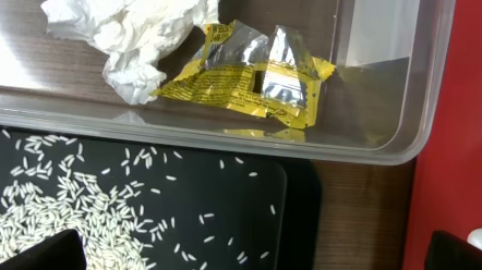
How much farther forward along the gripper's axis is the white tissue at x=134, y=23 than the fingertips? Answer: 12.6 cm
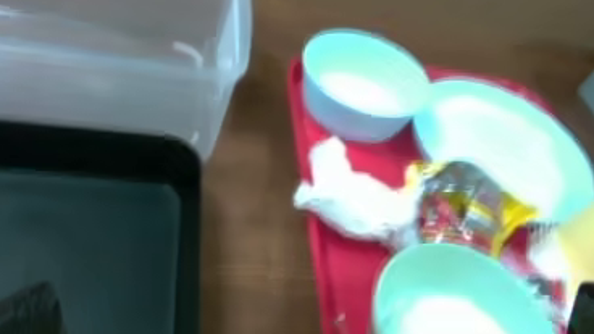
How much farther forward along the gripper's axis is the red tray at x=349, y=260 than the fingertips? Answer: 21.7 cm
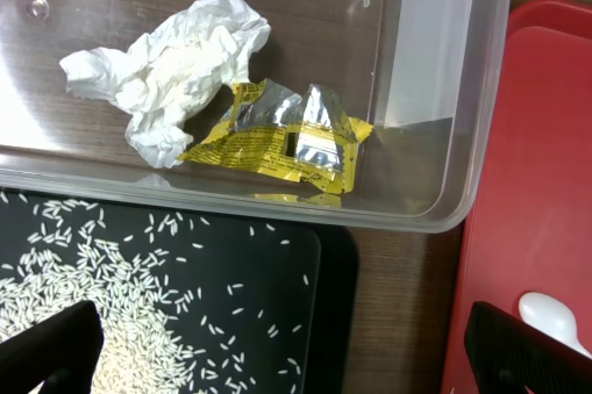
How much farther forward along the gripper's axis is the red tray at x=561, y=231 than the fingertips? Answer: 16.5 cm
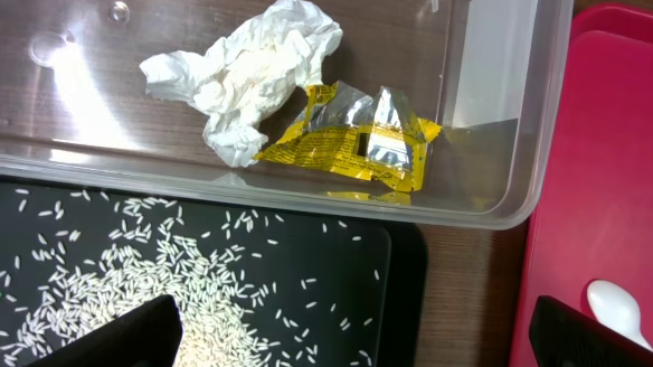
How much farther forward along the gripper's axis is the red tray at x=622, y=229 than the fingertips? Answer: 16.5 cm
